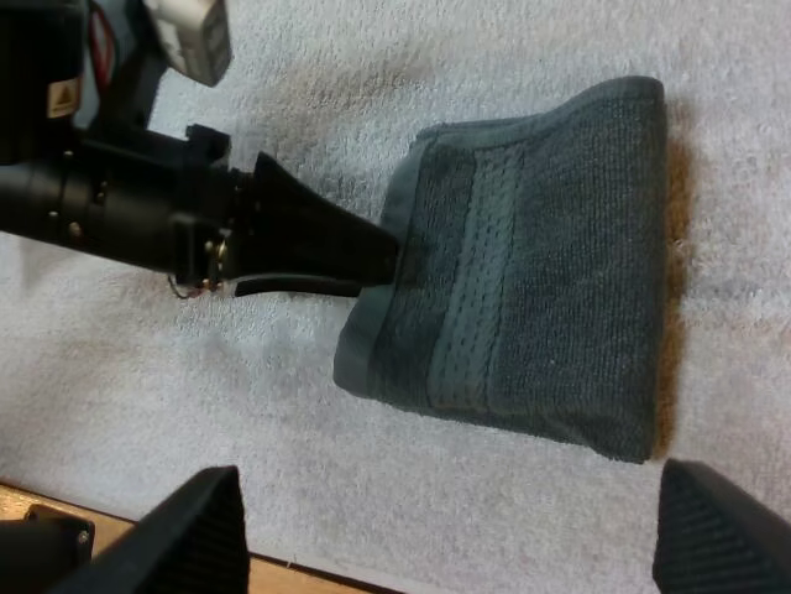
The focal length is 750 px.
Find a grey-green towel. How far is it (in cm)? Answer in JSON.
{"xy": [517, 321], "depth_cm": 32.6}
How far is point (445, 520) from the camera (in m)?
0.362
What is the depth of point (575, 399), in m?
0.302
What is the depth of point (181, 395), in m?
0.483
